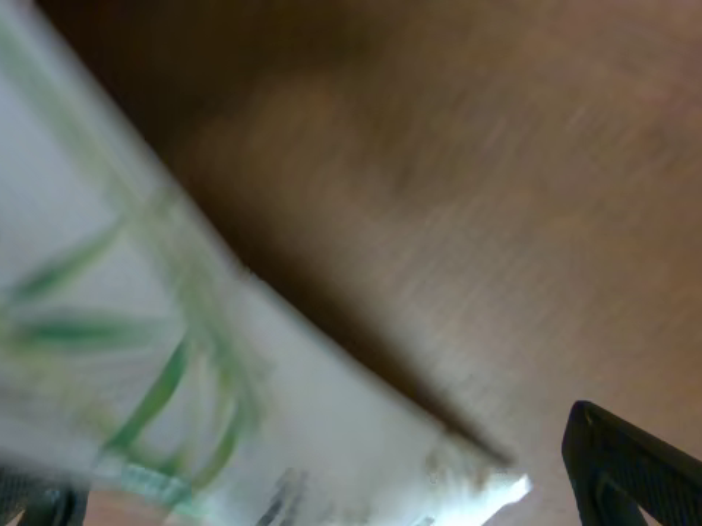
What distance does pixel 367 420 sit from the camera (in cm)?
14.7

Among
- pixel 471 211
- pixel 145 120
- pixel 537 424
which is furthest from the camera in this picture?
pixel 537 424

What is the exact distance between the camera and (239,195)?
12.2 cm

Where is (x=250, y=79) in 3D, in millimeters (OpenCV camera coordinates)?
(-24, -44, 114)

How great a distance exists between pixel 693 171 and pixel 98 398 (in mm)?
183

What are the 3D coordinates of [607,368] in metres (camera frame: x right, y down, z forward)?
(0.084, 0.035, 0.157)

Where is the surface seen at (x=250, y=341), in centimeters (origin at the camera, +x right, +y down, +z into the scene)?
(-2.8, 2.2, 13.2)

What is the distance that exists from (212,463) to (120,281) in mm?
62

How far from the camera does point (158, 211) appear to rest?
0.384 feet

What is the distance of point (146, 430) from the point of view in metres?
0.134

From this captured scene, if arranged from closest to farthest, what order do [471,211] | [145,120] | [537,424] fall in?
1. [145,120]
2. [471,211]
3. [537,424]

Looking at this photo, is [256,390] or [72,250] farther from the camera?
[256,390]

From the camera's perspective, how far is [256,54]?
0.370 feet

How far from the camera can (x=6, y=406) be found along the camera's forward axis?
0.125 m

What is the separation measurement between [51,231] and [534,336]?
0.454 ft

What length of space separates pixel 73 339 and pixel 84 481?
4.5 centimetres

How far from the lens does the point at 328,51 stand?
0.115 metres

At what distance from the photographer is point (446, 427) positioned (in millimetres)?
153

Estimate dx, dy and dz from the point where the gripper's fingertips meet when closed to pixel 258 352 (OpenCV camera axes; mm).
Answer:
(-22, -9, 39)

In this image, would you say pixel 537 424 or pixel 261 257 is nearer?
pixel 261 257

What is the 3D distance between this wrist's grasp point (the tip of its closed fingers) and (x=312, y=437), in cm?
5.4

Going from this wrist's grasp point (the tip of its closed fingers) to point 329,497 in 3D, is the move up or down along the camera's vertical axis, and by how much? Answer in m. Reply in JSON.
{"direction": "down", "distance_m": 0.042}

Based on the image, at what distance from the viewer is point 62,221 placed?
0.371 feet

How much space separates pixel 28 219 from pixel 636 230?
0.167 m

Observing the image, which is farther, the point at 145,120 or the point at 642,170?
the point at 642,170

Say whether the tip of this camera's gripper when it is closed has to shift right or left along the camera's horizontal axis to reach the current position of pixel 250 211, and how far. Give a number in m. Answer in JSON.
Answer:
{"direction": "left", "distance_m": 0.022}
